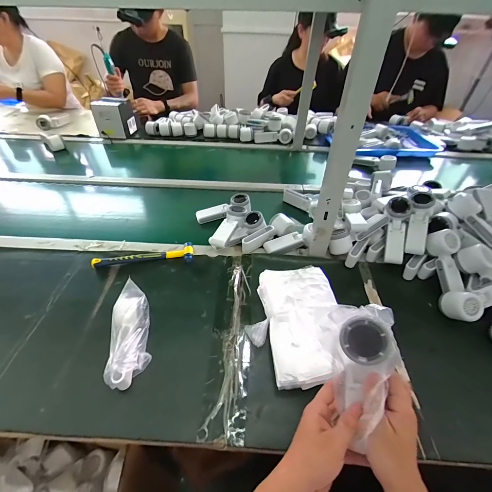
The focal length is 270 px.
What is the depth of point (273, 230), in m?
0.717
